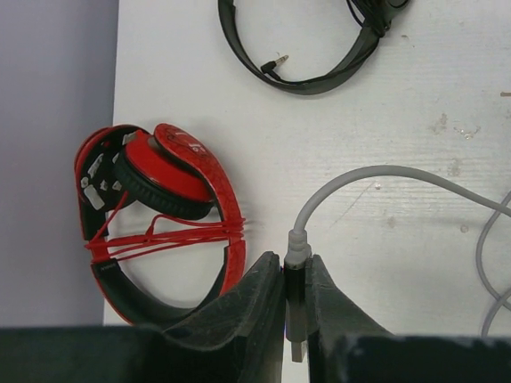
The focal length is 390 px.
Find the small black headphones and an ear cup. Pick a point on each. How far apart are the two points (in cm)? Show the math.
Small black headphones: at (373, 27), depth ≈ 30.3 cm
Ear cup: at (163, 200), depth ≈ 31.0 cm
Gap in the image plane ≈ 21.7 cm
Depth gap = 31.0 - 30.3 = 0.7 cm
Total distance = sqrt(gap in the image plane^2 + depth gap^2) = sqrt(21.7^2 + 0.7^2) = 21.7 cm
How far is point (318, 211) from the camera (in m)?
0.346
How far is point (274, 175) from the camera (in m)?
0.360
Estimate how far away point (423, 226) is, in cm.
31.7
